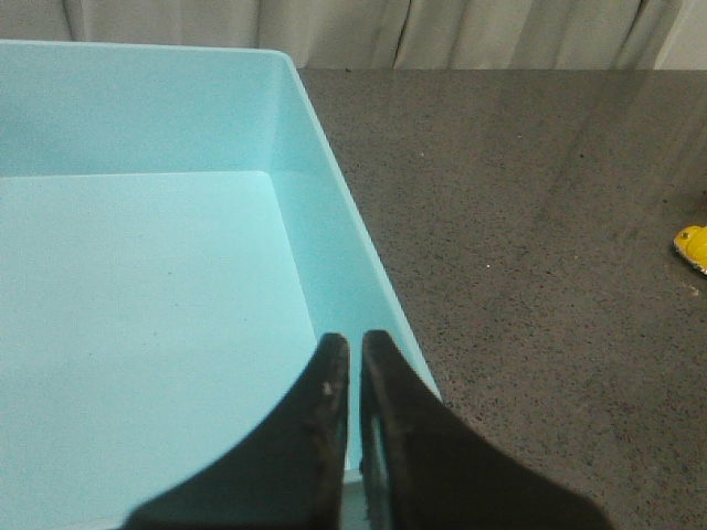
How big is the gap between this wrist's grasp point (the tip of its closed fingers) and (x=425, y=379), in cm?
9.0

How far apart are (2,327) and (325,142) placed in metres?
0.209

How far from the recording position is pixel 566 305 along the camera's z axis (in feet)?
1.305

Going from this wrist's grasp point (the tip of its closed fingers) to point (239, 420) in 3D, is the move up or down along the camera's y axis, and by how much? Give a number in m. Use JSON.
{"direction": "down", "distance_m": 0.060}

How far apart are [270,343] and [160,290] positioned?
0.262 feet

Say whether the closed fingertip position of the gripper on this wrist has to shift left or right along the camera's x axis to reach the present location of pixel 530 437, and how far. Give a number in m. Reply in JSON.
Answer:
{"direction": "right", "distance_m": 0.100}

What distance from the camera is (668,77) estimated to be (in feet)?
2.594

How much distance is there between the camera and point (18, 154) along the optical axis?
39.0 cm

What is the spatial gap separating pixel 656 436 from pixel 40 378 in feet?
1.138

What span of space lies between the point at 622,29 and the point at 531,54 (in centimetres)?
14.0

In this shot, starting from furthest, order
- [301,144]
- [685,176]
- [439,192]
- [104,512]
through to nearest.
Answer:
[685,176] > [439,192] > [301,144] > [104,512]

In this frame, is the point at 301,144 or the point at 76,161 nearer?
the point at 301,144

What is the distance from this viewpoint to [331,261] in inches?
11.56

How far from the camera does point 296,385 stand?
3.39 inches

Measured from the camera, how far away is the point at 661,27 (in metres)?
0.774

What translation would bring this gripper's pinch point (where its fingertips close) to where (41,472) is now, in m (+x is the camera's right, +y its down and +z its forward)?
(-0.145, 0.073, 0.139)

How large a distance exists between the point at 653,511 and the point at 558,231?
235 mm

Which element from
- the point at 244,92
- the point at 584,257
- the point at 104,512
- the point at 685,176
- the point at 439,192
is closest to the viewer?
the point at 104,512

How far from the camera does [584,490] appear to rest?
0.953ft

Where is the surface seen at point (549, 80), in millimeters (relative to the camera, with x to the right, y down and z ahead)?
(257, -214, 721)

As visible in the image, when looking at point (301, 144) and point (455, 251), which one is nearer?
point (301, 144)

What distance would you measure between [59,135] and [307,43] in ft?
1.034

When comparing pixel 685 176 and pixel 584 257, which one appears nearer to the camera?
pixel 584 257

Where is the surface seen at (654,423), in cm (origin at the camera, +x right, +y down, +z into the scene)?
(18.0, 10.8, 33.0)

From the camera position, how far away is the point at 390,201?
0.463 m

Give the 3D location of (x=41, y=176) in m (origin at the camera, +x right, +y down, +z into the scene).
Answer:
(-0.230, -0.049, 0.405)

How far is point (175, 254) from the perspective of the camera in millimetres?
369
